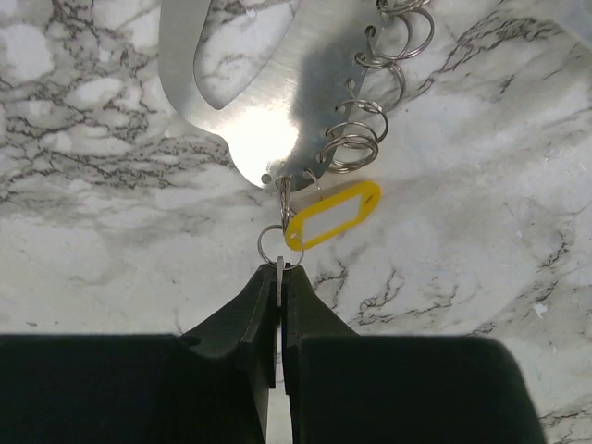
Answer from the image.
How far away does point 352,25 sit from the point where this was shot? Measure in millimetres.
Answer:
I'd say 139 millimetres.
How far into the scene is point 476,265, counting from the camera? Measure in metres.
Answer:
0.172 metres.
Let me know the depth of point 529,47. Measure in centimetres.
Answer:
13.9 centimetres.
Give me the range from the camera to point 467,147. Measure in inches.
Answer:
6.0 inches.
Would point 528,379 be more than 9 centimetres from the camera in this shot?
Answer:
yes
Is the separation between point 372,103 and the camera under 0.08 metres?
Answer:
no
